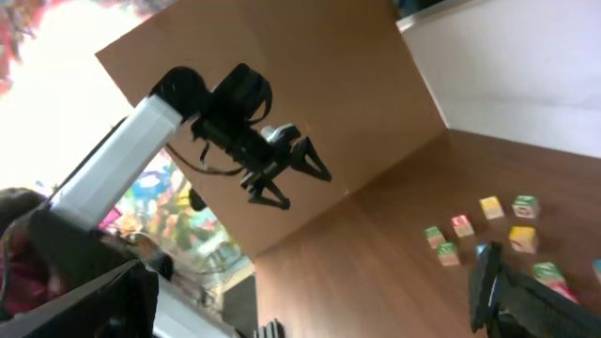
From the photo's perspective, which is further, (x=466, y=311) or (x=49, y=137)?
(x=49, y=137)

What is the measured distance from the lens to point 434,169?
87.2cm

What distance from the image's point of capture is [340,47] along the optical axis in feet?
2.981

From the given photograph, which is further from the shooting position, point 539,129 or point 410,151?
point 410,151

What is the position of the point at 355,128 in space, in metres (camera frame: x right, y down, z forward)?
(0.184, -0.128, 0.977)

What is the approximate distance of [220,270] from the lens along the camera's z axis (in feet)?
8.680

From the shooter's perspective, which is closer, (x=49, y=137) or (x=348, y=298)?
(x=348, y=298)

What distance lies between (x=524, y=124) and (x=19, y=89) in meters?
2.575

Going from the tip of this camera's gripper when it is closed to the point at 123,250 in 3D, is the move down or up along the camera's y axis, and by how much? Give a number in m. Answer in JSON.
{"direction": "down", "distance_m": 0.066}

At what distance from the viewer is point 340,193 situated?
1.022 m

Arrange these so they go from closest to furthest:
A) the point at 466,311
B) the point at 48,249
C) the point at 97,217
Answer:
1. the point at 466,311
2. the point at 48,249
3. the point at 97,217

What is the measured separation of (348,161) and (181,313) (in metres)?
0.707

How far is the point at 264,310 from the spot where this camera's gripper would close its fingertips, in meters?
0.754

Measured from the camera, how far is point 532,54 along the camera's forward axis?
594 mm

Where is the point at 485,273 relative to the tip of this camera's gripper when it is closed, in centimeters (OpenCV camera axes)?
(4.9, -0.7, -1.6)

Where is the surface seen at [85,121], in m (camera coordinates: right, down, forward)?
(-1.396, -0.307, 1.988)

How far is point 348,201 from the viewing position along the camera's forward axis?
99.2 centimetres

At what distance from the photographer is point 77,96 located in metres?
1.942

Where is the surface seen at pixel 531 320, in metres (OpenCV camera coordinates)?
(0.048, 0.031, 0.062)

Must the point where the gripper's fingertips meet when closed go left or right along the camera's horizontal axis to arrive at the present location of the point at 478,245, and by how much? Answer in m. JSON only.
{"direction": "right", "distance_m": 0.325}

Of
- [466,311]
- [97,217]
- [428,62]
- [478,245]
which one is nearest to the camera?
[466,311]

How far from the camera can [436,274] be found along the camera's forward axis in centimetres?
57.5

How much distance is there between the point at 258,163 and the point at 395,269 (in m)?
0.393

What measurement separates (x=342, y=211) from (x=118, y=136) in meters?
0.719

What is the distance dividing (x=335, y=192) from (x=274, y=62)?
1.482 ft

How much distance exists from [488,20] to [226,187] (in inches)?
31.04

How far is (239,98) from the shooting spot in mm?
444
